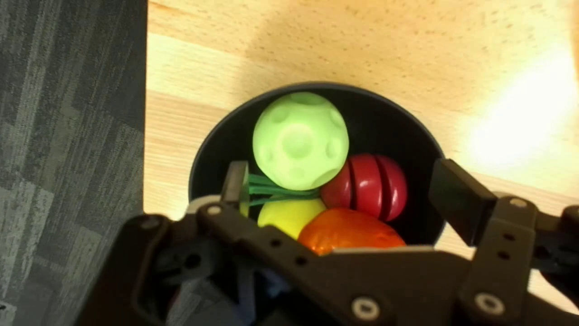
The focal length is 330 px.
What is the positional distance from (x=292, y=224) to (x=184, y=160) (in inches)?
4.18

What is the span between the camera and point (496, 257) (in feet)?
0.266

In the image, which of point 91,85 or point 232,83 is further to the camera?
point 91,85

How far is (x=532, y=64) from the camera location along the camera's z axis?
0.734 ft

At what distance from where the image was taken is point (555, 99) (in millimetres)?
231

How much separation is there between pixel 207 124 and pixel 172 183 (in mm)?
67

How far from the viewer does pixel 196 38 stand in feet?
0.737

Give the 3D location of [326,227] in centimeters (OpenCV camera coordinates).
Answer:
(2.2, 3.8, 20.2)

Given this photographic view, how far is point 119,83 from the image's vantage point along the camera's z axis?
3.421 feet

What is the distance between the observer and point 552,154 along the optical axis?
0.247 m

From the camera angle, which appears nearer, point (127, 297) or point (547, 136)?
point (127, 297)

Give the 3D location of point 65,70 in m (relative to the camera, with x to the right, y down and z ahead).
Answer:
(-0.706, -0.295, 1.047)

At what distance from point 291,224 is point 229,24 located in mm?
140

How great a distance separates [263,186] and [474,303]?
0.586 ft

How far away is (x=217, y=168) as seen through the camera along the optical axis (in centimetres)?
22.5

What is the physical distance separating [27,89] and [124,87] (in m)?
0.342

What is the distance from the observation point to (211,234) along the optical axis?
105mm

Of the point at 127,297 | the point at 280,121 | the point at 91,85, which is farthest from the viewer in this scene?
the point at 91,85

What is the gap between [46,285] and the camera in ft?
4.795

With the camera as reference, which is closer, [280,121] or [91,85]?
[280,121]

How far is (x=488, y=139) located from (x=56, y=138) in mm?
1320

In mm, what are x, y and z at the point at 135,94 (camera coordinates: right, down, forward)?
(-491, -222, 1052)

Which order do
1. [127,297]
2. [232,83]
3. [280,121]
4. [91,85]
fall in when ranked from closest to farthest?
1. [127,297]
2. [280,121]
3. [232,83]
4. [91,85]
